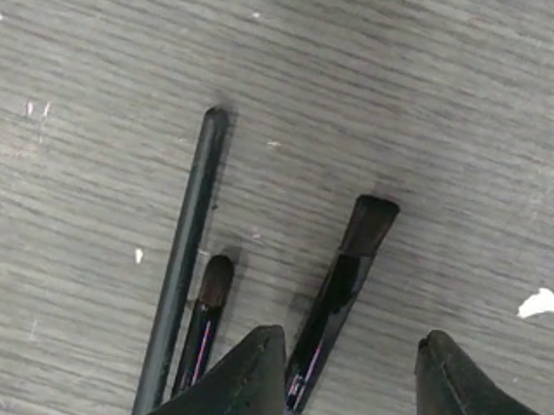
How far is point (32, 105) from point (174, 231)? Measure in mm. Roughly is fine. 36
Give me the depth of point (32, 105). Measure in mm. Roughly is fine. 149
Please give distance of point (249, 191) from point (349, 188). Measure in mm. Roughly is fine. 20
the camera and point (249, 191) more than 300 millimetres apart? No.
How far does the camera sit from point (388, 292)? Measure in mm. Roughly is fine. 152
